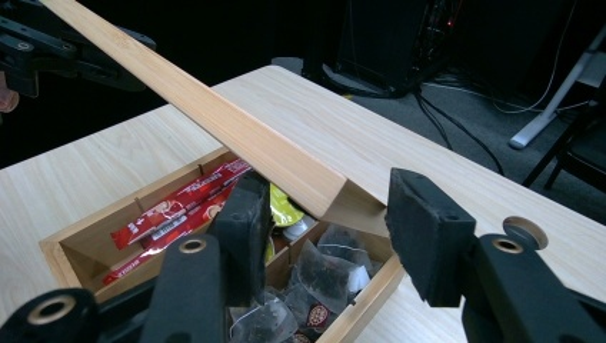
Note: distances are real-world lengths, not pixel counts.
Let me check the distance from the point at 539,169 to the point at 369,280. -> Around 103.9 cm, point to point.
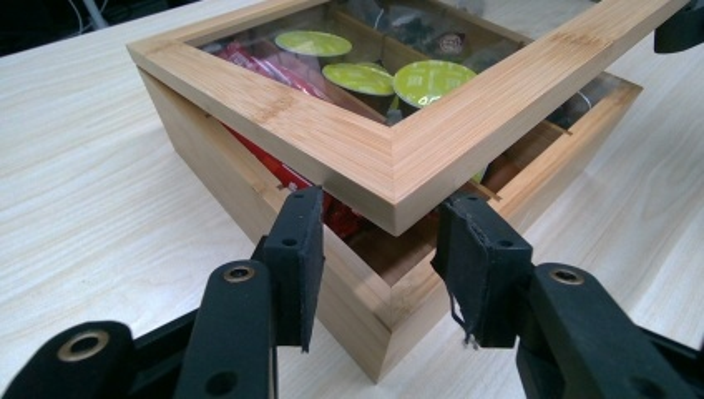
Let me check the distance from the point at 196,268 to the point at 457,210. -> Around 18.3 cm, point to point.
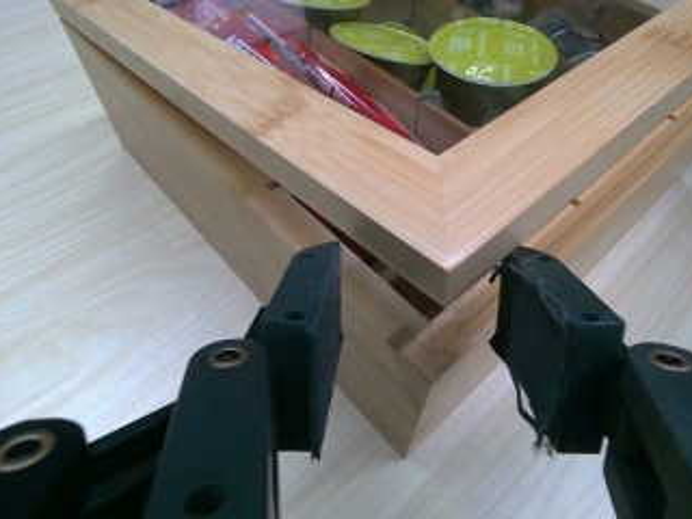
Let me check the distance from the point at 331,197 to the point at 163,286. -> Around 14.9 cm, point to point.
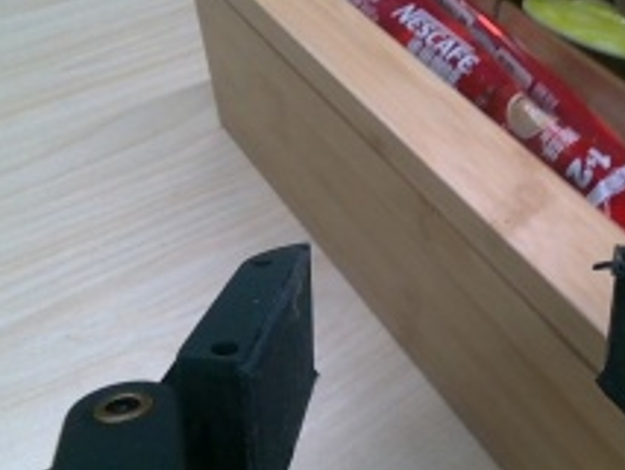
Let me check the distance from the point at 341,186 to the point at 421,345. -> Around 5.6 cm, point to point.
